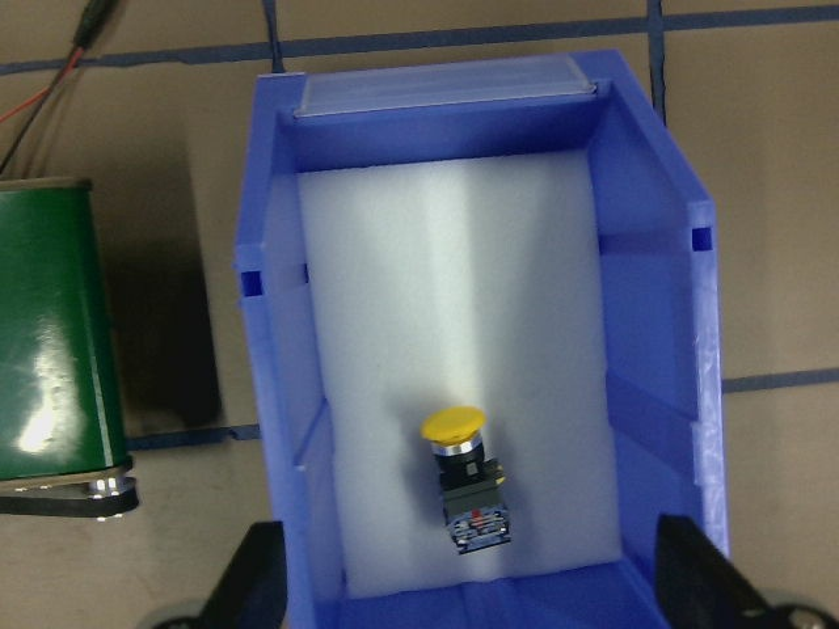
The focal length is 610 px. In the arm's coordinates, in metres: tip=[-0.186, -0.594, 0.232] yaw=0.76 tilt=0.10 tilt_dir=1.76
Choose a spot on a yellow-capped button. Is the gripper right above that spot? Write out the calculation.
Yellow-capped button: at (455, 425)
Spot straight below the gripper: (425, 399)
Gap right in the picture ≈ 0.015 m
Gap up in the picture ≈ -0.012 m
Picture right, in the arm's axes = (cos(yaw), sin(yaw)) = (cos(0.76), sin(0.76)) = (0.725, 0.689)
Picture up, in the arm's axes = (-sin(yaw), cos(yaw)) = (-0.689, 0.725)
Move = gap right · picture right + gap up · picture up = 0.015 · (0.725, 0.689) + (-0.012) · (-0.689, 0.725) = (0.019, 0.002) m
New position = tip + move = (-0.186, -0.594) + (0.019, 0.002) = (-0.167, -0.592) m
Distance to move = √(0.019² + 0.002²) = 0.019 m
Lined up (within 0.02 m)? 0.019 < 0.02, so yes
